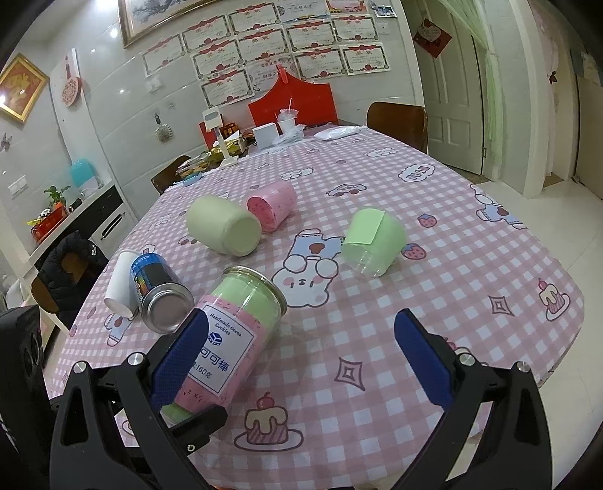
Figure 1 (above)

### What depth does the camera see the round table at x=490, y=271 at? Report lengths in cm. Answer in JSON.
{"value_cm": 18.3}

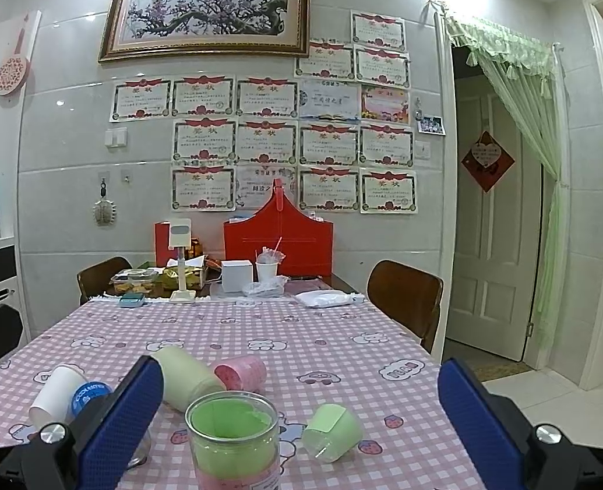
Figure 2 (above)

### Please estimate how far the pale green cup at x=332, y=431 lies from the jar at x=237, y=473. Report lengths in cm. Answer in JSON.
{"value_cm": 15.6}

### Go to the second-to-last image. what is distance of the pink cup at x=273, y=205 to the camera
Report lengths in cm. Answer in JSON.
{"value_cm": 32.7}

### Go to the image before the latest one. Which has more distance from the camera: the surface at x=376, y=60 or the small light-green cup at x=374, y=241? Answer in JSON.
{"value": "surface at x=376, y=60"}

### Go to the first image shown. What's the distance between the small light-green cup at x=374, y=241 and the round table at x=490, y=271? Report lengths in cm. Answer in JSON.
{"value_cm": 14.0}

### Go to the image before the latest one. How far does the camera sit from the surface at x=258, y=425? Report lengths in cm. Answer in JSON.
{"value_cm": 13.8}

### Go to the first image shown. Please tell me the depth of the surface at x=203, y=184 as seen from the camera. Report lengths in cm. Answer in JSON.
{"value_cm": 68.0}

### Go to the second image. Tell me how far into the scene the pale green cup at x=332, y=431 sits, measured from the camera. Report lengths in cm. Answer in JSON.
{"value_cm": 33.7}

